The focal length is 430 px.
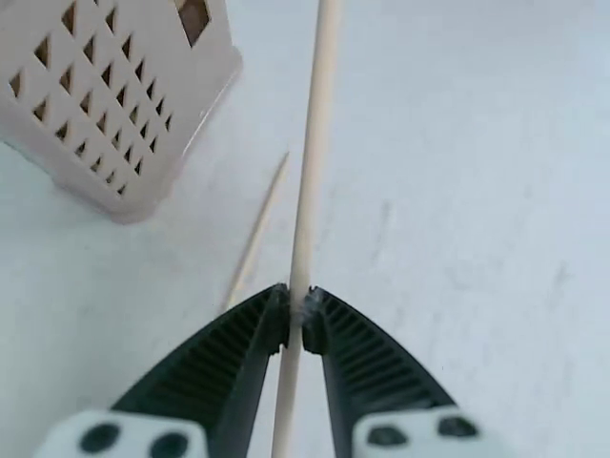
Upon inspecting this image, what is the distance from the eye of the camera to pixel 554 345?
29.7 cm

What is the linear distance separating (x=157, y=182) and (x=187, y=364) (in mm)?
232

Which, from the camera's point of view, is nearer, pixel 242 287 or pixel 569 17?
pixel 242 287

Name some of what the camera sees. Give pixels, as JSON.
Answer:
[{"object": "basket", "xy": [124, 104]}]

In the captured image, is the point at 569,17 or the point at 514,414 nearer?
the point at 514,414

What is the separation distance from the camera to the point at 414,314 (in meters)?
0.30

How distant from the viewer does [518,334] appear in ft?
0.98

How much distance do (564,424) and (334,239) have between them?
0.635 feet

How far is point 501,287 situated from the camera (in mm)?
307

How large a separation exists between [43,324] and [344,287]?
20.1 centimetres

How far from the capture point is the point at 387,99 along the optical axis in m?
0.34

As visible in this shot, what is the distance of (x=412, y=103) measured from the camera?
344 mm

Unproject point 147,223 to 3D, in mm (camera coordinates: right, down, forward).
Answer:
(-107, 1, 306)

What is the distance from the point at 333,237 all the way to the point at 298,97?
0.374ft

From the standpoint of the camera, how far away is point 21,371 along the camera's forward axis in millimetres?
276

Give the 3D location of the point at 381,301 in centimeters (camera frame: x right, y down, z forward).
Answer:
(5.7, 5.5, 30.1)

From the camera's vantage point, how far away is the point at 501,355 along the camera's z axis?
0.30m
